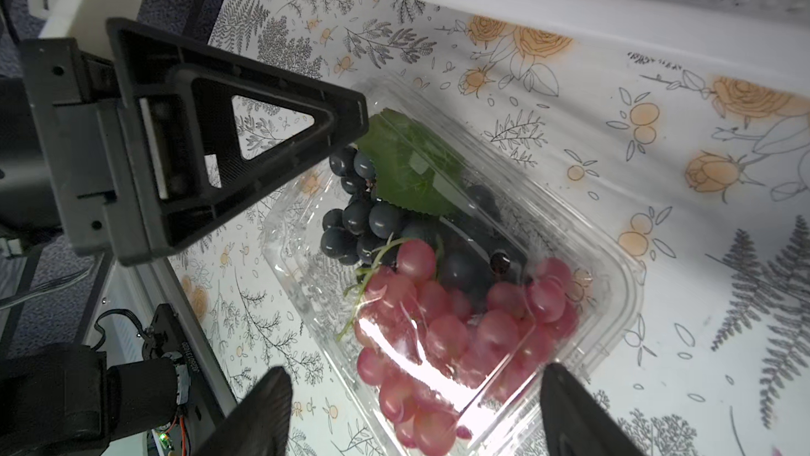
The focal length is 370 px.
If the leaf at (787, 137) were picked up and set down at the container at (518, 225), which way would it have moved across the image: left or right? Left
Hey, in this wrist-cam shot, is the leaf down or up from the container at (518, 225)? Up
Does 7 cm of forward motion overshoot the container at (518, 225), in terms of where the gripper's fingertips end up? No
